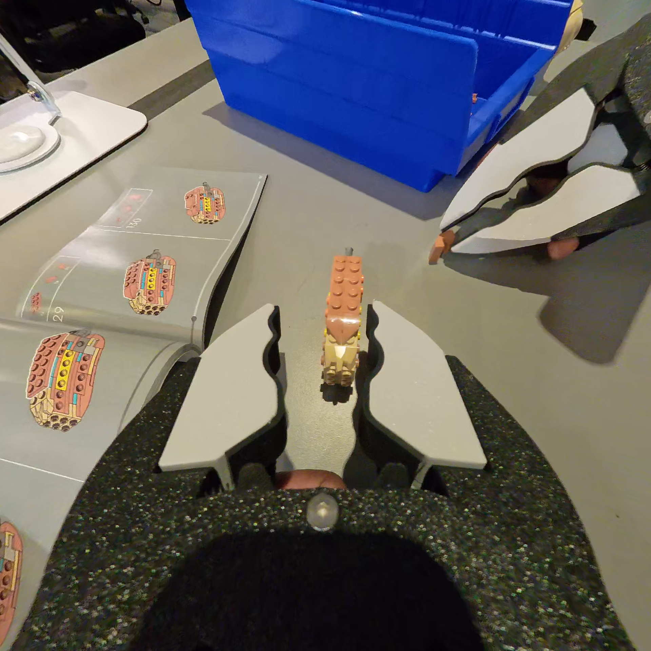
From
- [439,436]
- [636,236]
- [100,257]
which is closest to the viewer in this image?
[439,436]

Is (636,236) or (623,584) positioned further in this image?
(636,236)

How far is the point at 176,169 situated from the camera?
0.266 m

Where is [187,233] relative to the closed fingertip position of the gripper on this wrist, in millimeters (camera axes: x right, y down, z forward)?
(-109, -64, 73)

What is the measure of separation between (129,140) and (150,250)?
0.188 m

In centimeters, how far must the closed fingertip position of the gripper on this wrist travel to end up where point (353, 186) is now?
16.2

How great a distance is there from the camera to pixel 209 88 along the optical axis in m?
0.348

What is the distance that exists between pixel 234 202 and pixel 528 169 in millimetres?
215

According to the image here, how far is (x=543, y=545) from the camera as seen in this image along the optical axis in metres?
0.049

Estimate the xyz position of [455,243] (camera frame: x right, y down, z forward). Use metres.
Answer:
(0.093, -0.058, 0.194)

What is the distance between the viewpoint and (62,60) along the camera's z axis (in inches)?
54.02

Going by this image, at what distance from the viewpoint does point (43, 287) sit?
0.597 ft

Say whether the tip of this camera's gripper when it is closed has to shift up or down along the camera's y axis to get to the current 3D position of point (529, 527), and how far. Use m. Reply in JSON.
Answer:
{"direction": "down", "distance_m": 0.047}

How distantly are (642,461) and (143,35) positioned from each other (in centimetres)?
249.3

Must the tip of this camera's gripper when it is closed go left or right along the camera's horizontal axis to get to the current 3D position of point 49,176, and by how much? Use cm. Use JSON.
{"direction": "left", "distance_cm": 26.1}

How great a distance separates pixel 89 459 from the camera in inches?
4.92

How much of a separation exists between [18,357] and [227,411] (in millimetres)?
142

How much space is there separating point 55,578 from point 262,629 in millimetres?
37

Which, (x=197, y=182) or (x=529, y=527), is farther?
(x=197, y=182)

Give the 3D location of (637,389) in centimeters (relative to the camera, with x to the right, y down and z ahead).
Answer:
(18.3, 3.8, 16.0)

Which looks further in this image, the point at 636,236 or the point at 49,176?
the point at 49,176

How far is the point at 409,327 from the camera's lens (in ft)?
0.350

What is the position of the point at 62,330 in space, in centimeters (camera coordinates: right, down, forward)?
(-14.5, 0.3, 15.0)

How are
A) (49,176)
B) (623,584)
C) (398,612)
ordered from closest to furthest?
(398,612) → (623,584) → (49,176)

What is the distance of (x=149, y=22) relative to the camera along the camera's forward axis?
2.795 metres

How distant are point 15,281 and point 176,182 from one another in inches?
5.78

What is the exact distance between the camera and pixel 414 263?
208 millimetres
